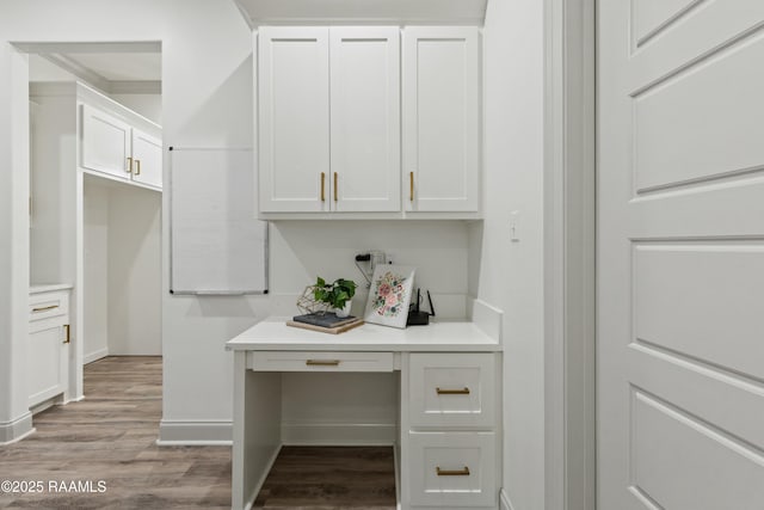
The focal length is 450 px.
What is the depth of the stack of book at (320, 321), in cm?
221.9
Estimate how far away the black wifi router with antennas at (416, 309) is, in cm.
233.0
